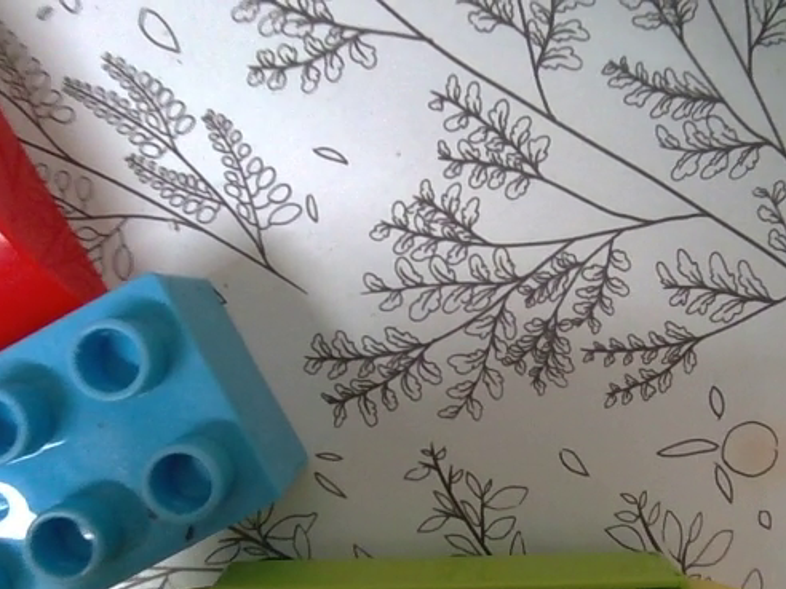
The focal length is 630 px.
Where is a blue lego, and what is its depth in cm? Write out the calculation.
Position in the image: (127, 431)
Endpoints: (1, 351), (121, 580)
Apparent size = sqrt((121 - 1)^2 + (580 - 351)^2) = 259 px
Real size: about 3.1 cm
Depth = focal length * real size / apparent size = 630 * 3.1 / 259 = 7.5 cm
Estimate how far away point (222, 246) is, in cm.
9.1
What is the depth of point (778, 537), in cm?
9.8
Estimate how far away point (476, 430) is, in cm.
9.5
